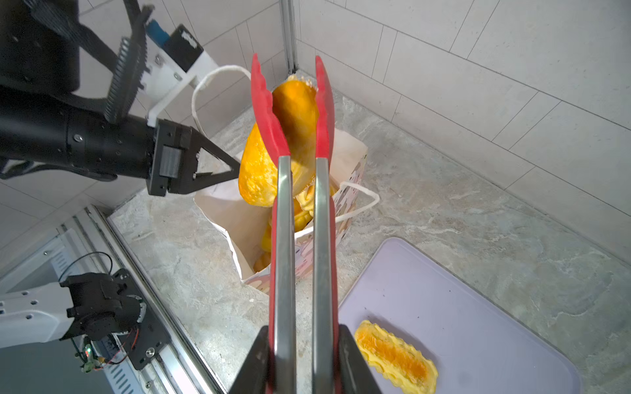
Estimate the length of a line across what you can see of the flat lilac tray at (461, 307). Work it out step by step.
Real size ≈ 17.2 cm
Opposite edges: (438, 377), (491, 303)
Size in pixels = √((491 − 438)² + (377 − 303)²) = 91 px
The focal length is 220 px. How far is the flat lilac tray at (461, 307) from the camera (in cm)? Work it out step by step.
Distance from the camera = focal length × real size ÷ size in pixels = 220 × 17.2 ÷ 91 = 41.6 cm
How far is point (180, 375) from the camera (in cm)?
41.5
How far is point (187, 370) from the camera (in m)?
0.418
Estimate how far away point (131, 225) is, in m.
0.551
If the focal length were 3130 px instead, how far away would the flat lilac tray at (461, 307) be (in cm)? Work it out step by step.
Distance from the camera = focal length × real size ÷ size in pixels = 3130 × 17.2 ÷ 91 = 591.6 cm
